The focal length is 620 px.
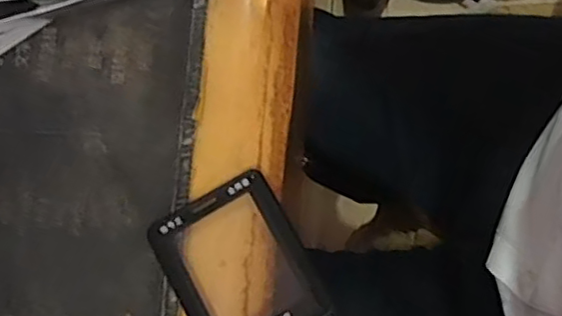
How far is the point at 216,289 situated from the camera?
0.272 meters

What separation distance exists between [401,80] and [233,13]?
29.3 centimetres

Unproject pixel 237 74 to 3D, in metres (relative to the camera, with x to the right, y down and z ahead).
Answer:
(-0.020, -0.039, 0.287)

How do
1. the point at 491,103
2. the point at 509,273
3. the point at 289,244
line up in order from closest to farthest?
the point at 289,244, the point at 509,273, the point at 491,103

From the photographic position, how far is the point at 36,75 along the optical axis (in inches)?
11.53

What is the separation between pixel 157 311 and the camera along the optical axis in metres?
0.270

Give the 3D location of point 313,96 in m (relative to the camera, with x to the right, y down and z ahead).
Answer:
(0.030, -0.056, 0.564)

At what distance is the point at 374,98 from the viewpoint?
55.5cm

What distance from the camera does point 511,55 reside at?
1.764ft

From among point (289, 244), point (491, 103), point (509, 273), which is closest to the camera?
point (289, 244)

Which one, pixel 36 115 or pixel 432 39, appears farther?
pixel 432 39

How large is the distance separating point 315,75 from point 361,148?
0.260ft

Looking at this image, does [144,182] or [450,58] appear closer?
[144,182]

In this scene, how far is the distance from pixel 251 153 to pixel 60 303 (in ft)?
0.330

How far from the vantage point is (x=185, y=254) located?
271mm

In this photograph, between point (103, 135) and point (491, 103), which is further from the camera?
point (491, 103)

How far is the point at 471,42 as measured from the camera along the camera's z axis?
21.59 inches

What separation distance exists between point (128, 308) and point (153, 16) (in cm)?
13.0

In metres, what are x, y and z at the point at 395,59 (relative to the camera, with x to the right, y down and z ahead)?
(0.104, -0.089, 0.554)

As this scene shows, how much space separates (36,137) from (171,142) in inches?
2.41

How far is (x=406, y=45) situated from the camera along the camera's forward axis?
21.81 inches

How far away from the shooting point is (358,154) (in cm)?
57.4

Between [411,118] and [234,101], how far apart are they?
30.0 centimetres
